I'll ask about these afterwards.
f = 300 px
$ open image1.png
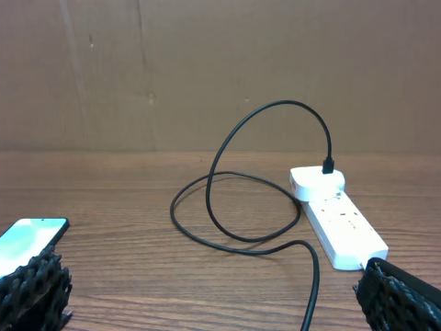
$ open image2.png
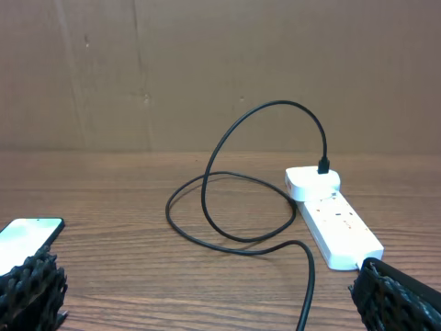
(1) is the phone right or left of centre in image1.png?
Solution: left
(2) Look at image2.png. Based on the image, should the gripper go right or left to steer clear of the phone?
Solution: right
